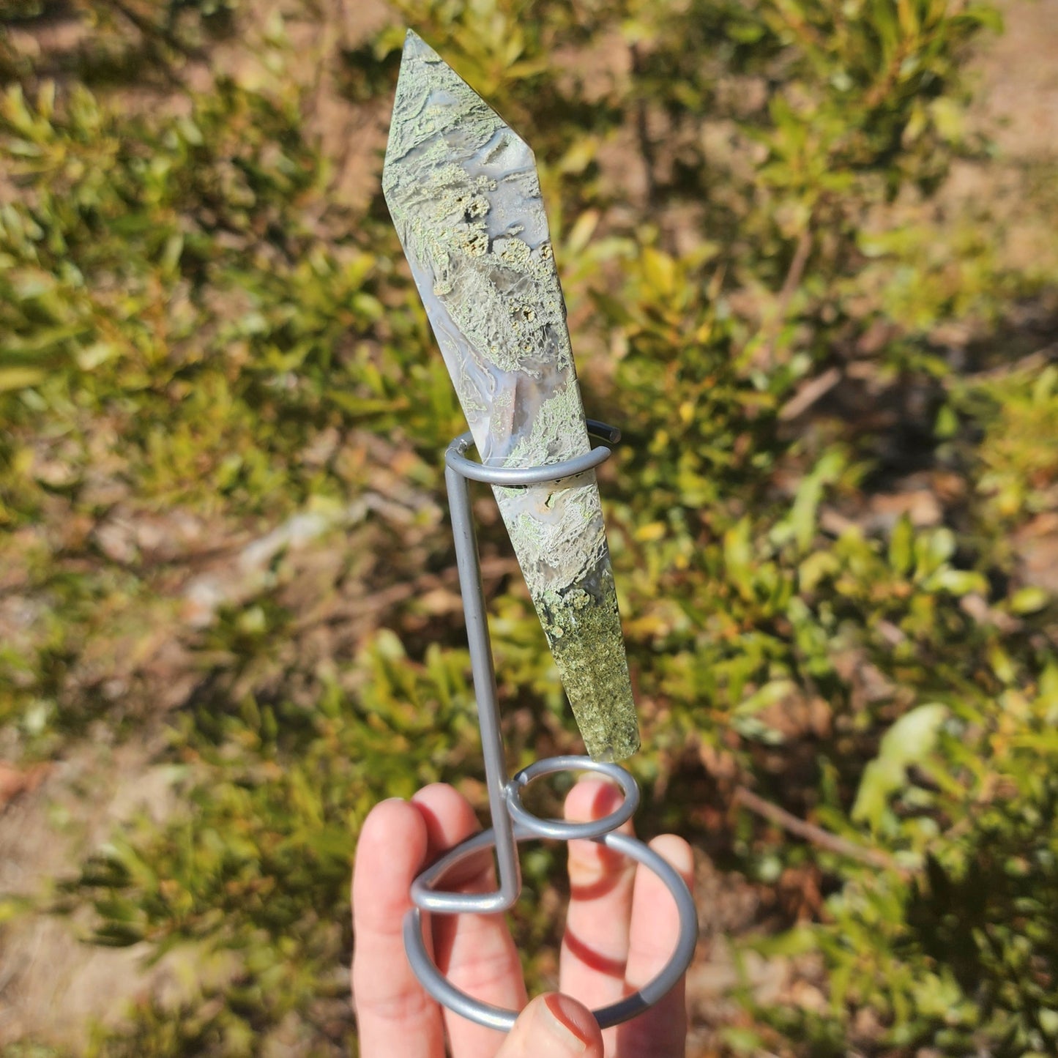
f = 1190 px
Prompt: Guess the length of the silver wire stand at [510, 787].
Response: The actual length of the silver wire stand at [510, 787] is close to 13.1 cm.

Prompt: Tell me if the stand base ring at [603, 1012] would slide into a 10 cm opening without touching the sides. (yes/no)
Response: yes

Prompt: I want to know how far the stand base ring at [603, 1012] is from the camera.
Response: The range from the camera to the stand base ring at [603, 1012] is 25.5 cm.

